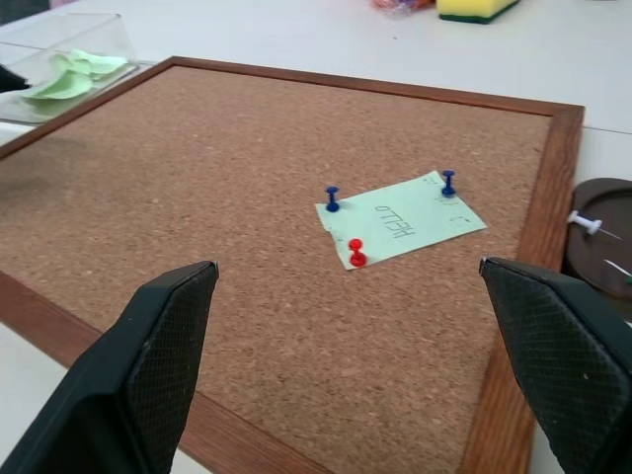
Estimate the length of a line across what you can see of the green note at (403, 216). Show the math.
Real span ≈ 7.4 cm
Edges: (332, 237), (463, 200)
Span in pixels = √((463 − 332)² + (237 − 200)²) = 136 px
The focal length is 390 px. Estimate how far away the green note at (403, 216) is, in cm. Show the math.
Distance = focal length × real span / span in pixels = 390 × 7.4 / 136 = 21.2 cm
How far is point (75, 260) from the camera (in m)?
0.204
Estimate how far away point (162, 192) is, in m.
0.240
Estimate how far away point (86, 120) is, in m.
0.327
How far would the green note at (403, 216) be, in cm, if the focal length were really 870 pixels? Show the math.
Distance = focal length × real span / span in pixels = 870 × 7.4 / 136 = 47.3 cm
